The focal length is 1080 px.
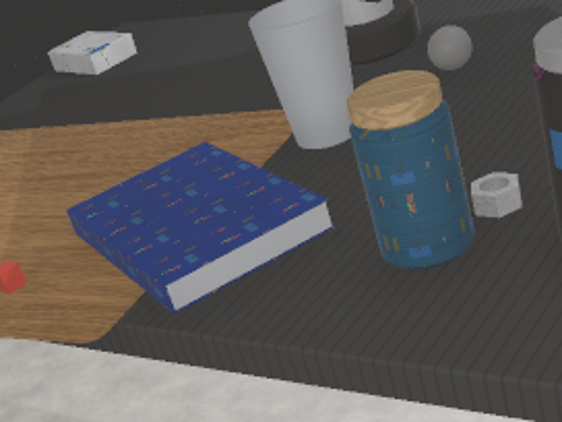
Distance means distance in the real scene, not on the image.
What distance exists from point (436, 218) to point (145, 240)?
0.236 metres

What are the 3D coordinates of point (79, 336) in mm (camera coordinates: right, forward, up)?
(-145, 762, -89)

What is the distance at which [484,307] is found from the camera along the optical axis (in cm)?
65.9

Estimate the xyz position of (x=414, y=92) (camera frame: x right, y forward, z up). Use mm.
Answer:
(81, 673, 72)

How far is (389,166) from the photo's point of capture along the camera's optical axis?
0.679 metres

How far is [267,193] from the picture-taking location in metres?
0.830

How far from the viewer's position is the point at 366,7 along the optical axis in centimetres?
108.8

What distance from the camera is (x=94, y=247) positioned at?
34.74 inches

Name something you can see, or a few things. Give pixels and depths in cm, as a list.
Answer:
- nut (496, 195): 74.4 cm
- jar (410, 170): 67.7 cm
- book (199, 224): 81.5 cm

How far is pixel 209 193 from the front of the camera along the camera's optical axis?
2.822 feet

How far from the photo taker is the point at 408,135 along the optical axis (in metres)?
0.667

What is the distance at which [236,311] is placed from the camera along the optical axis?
2.408 ft
